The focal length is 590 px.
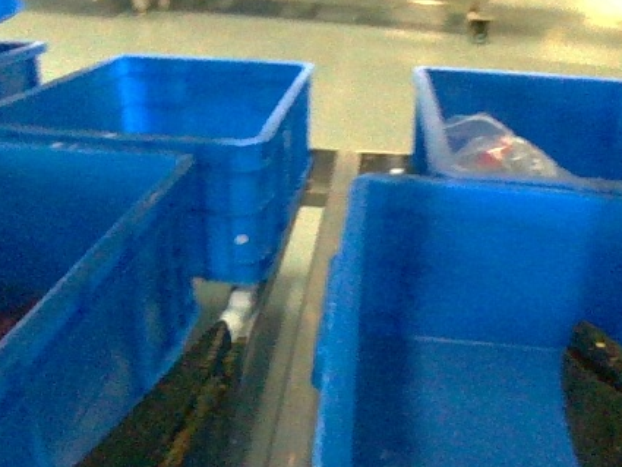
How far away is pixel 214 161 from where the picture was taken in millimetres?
578

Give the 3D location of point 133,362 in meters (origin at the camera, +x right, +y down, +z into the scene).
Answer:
(-0.133, 0.097, 0.460)

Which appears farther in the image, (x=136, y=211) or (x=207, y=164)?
(x=207, y=164)

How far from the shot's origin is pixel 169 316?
1.742 ft

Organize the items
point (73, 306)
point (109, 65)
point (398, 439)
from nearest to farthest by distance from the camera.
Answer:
point (73, 306) < point (398, 439) < point (109, 65)

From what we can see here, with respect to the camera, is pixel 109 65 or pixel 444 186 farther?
pixel 109 65

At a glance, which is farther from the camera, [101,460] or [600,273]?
[600,273]

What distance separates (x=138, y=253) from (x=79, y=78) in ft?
1.639

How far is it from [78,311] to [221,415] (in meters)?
0.299

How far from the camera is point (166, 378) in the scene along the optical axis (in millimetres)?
90

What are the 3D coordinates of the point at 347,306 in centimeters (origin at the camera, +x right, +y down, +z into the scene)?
(2.0, 4.0, 33.0)

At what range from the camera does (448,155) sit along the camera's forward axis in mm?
550

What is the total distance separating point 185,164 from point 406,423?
0.284 metres

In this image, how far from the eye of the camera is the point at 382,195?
0.497 metres

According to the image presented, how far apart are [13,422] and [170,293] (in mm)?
235

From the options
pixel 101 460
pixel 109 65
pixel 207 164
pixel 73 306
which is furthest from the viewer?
pixel 109 65

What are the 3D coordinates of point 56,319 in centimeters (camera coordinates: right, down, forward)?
(-13.6, 4.6, 32.9)

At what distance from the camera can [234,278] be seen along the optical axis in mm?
641

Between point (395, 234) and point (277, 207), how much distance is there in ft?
0.673

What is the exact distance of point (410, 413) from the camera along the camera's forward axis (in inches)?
19.05

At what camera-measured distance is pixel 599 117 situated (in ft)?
2.995

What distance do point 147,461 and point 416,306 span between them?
1.604ft

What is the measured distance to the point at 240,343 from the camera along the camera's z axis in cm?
60.3
